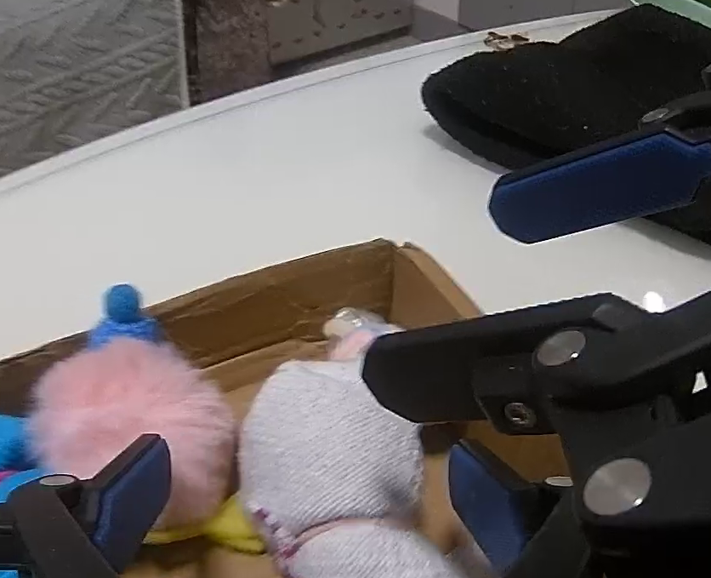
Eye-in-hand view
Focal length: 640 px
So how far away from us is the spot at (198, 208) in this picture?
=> about 12.8 in
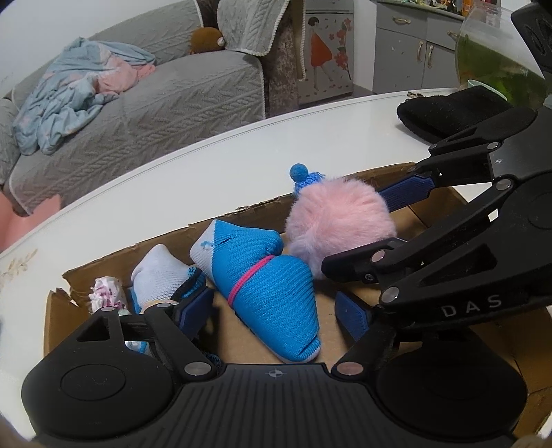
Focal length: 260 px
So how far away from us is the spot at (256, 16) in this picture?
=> about 28.2 in
